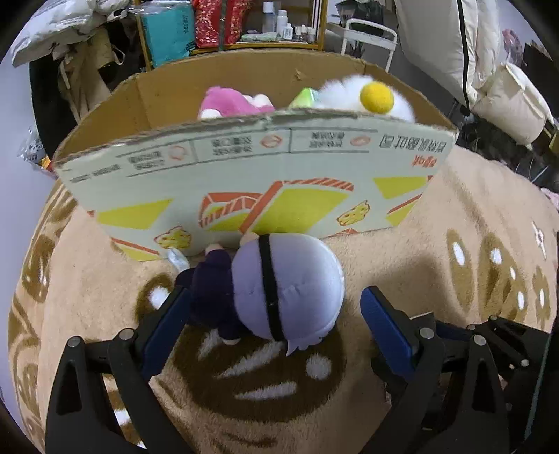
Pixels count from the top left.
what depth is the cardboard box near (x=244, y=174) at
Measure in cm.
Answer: About 9.7 centimetres from the camera.
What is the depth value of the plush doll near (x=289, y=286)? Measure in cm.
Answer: Depth: 10.5 centimetres.
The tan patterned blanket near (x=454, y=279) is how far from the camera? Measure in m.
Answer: Roughly 0.158 metres.
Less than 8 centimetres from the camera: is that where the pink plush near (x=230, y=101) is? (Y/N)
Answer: N
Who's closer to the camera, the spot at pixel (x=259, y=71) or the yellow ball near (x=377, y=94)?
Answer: The yellow ball near (x=377, y=94) is closest.
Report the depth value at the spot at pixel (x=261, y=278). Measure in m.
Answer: Maybe 0.107 metres.
